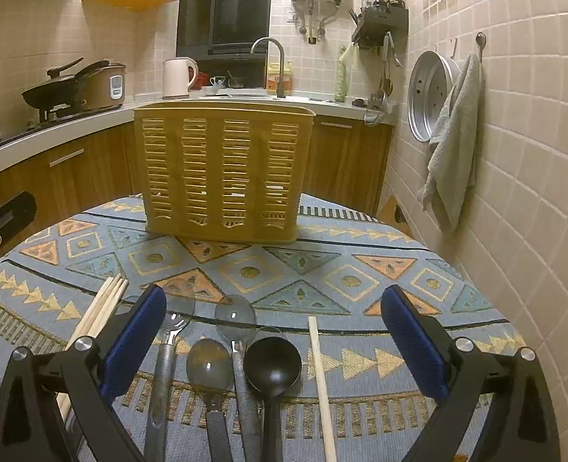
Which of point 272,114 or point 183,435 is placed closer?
point 183,435

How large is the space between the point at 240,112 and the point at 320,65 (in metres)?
1.600

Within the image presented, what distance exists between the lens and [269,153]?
9.78 inches

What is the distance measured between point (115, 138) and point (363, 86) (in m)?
1.347

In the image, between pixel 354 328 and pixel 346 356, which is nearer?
pixel 346 356

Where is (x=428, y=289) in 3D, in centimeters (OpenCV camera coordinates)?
(15.9, 6.6, 25.7)

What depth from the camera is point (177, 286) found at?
0.228 metres

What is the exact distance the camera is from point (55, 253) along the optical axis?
0.227 metres

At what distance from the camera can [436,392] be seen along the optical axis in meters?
0.060

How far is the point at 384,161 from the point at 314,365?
1.195 m

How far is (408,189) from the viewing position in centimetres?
89.5

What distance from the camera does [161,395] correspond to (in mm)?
137

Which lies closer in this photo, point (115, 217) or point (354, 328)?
point (354, 328)

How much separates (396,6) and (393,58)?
255 mm

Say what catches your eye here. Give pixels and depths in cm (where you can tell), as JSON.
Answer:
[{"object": "tiled wall", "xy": [535, 195]}, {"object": "hanging towel", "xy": [453, 144], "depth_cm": 44.5}, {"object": "yellow slotted utensil holder", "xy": [223, 172], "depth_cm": 25.6}, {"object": "single chopstick", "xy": [322, 389], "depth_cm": 15.7}, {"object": "black spoon", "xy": [273, 364], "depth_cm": 16.0}, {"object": "brown spoon", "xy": [209, 363], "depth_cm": 16.7}]

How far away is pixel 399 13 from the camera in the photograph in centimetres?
74.1

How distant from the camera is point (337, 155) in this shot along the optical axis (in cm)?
120.8

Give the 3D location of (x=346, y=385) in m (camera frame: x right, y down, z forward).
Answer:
(0.045, 0.111, 0.163)
